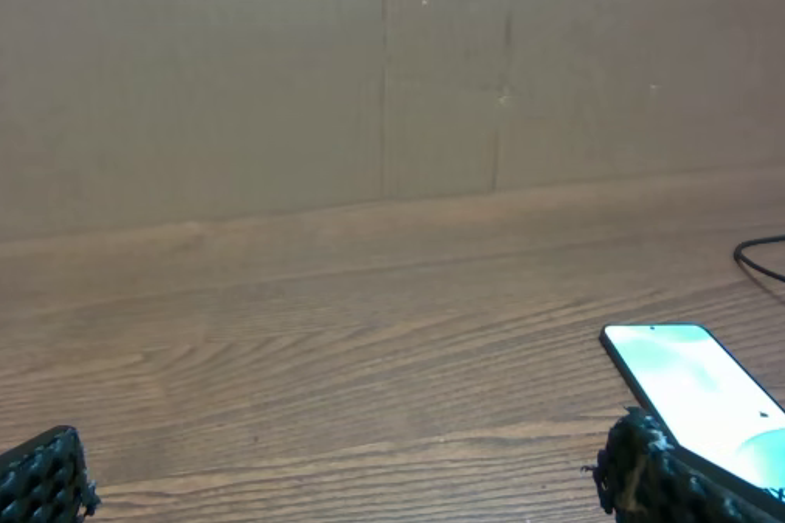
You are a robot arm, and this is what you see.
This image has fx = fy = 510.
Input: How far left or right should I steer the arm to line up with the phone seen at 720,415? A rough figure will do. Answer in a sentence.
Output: Laterally, the phone seen at 720,415 lies away from the gripper tips by 9in right.
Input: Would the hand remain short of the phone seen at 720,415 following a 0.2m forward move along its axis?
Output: No
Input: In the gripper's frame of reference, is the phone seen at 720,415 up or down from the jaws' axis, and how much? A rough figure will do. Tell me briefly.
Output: Move 5in down.
